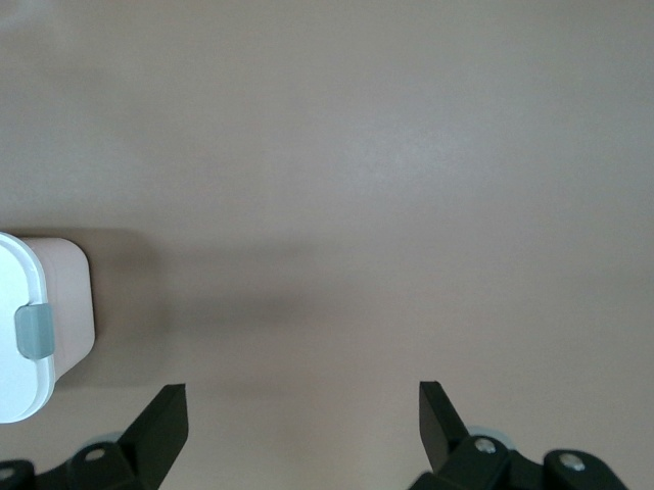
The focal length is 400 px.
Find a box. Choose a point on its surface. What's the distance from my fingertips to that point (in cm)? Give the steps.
Where the fingertips would meet: pixel (303, 390), depth ≈ 16.4 cm
Box: pixel (41, 327), depth ≈ 46.6 cm
Ahead = object depth − fingertip depth = 46.6 − 16.4 = 30.2 cm
Right of the fingertips ≈ -33.2 cm
Down from the fingertips ≈ 3.6 cm
Straight-line distance = √(ahead² + right² + down²) = √(30.2² + (-33.2)² + 3.6²) = 45.0 cm
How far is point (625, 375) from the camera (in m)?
0.606
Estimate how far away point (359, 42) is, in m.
0.547
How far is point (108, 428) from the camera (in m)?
0.638
